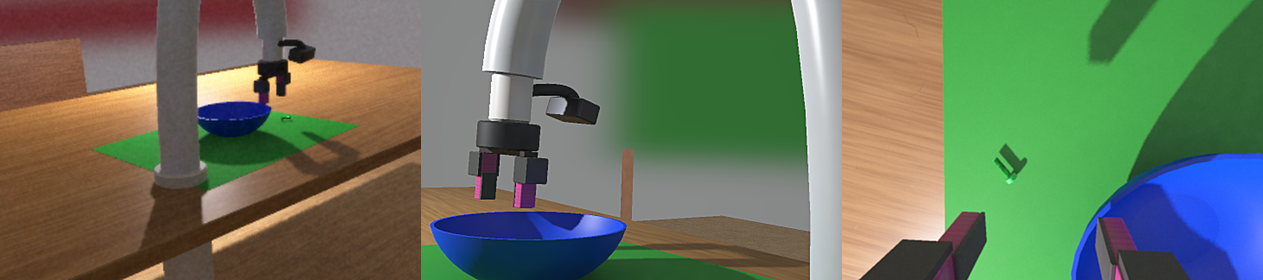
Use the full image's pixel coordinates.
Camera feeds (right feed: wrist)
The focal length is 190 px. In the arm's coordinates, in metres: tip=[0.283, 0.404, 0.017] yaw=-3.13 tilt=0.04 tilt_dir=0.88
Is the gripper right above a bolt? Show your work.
Bolt: at (1005, 170)
Where the gripper would land: (1049, 180)
Offset right in the image ≈ -0.035 m
Offset up in the image ≈ 0.010 m
Image right, in the arm's axes = (cos(yaw), sin(yaw)) = (cos(-3.13), sin(-3.13)) = (-1.000, -0.012)
Image up, in the arm's axes = (-sin(yaw), cos(yaw)) = (0.012, -1.000)
Move = offset right × image right + offset up × image up = -0.035 × (-1.000, -0.012) + 0.010 × (0.012, -1.000) = (0.035, -0.010) m
Target = tip + move = (0.283, 0.404) + (0.035, -0.010) = (0.318, 0.394) m
Distance to move = √(0.035² + (-0.010)²) = 0.036 m
Lined up (within 0.02 m)? 0.036 ≥ 0.02, so no
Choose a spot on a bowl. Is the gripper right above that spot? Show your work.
Bowl: at (1197, 225)
Where the gripper would land: (1049, 180)
Offset right in the image ≈ 0.123 m
Offset up in the image ≈ -0.031 m
Image right, in the arm's axes = (cos(yaw), sin(yaw)) = (cos(-3.13), sin(-3.13)) = (-1.000, -0.012)
Image up, in the arm's axes = (-sin(yaw), cos(yaw)) = (0.012, -1.000)
Move = offset right × image right + offset up × image up = 0.123 × (-1.000, -0.012) + (-0.031) × (0.012, -1.000) = (-0.123, 0.030) m
Target = tip + move = (0.283, 0.404) + (-0.123, 0.030) = (0.160, 0.434) m
Distance to move = √((-0.123)² + 0.030²) = 0.127 m
Lined up (within 0.02 m)? 0.127 ≥ 0.02, so no
